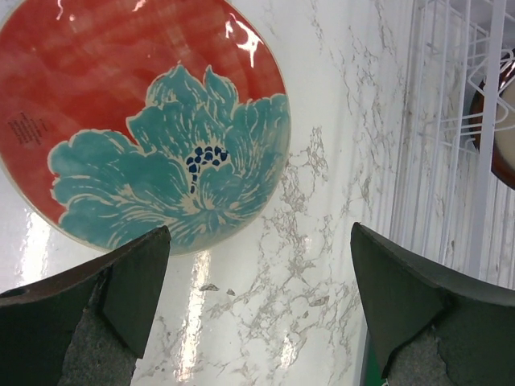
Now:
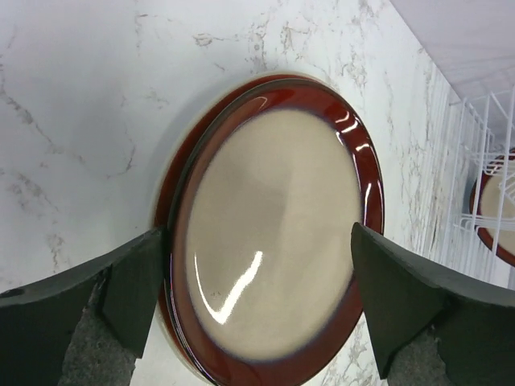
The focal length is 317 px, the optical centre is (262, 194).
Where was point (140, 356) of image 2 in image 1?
on the gripper
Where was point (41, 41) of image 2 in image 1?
out of view
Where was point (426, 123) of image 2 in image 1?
[378, 28]
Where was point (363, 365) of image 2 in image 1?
[312, 282]
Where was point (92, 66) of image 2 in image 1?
out of view
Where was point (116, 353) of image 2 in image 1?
on the gripper
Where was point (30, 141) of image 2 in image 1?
out of view
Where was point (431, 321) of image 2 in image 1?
on the gripper
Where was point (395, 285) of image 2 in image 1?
on the gripper
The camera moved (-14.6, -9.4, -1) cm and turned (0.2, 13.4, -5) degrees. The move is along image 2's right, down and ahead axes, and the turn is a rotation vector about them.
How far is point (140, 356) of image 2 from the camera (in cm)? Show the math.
In image 1: it moves with the camera, so can't triangulate
Estimated depth ≈ 11.7 cm
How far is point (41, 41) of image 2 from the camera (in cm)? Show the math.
In image 1: out of view, so can't triangulate
Estimated depth ≈ 14.1 cm
